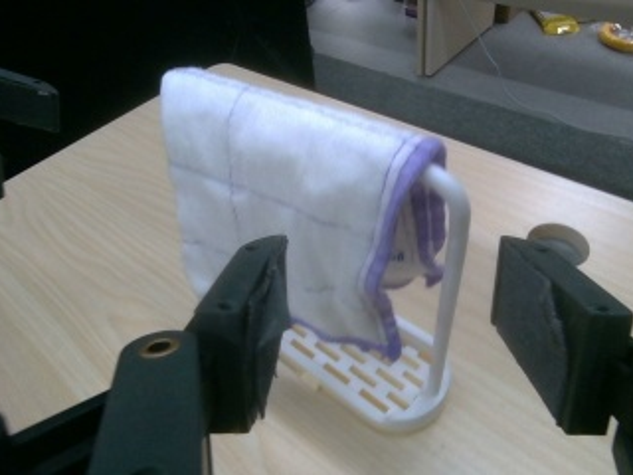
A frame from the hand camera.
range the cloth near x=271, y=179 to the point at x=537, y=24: 2.254 m.
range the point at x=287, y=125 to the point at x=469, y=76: 1.776 m.
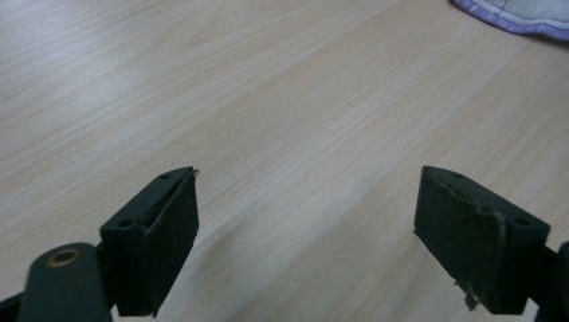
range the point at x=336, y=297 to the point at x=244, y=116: 0.092 m.
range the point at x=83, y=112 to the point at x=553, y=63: 0.266 m.
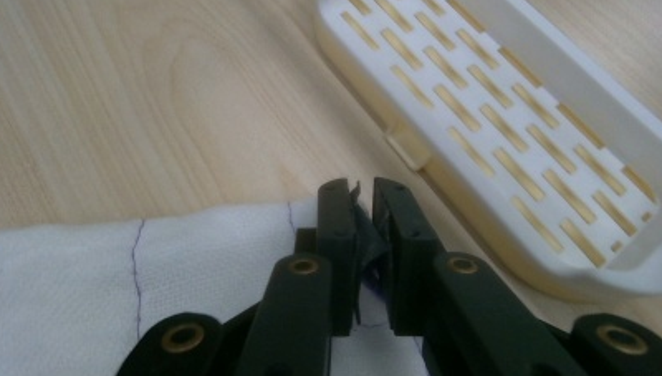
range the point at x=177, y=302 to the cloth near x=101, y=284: 0.024 m.
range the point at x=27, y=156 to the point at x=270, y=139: 0.084 m.
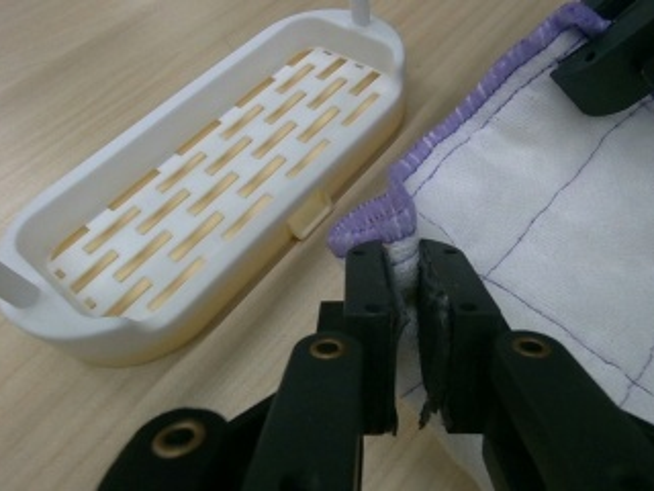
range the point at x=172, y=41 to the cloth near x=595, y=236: 0.224 m.
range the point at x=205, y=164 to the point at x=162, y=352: 0.070 m.
